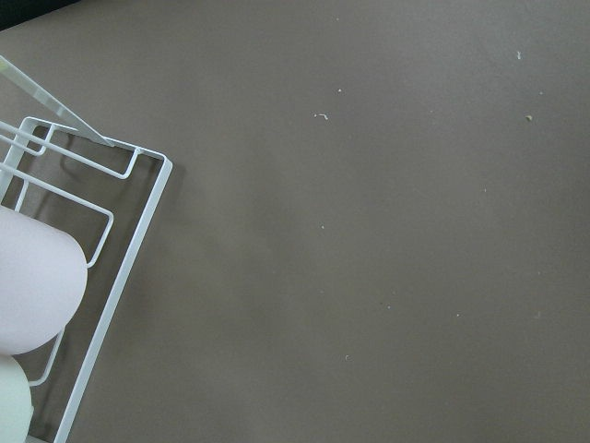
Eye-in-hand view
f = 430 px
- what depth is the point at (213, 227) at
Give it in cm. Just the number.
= 33.3
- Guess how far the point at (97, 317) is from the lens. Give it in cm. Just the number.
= 32.2
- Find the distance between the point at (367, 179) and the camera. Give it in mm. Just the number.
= 332
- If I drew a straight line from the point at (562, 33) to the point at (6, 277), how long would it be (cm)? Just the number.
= 42.3
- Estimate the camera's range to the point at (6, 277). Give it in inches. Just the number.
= 7.9
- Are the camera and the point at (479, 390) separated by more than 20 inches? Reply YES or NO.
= NO.
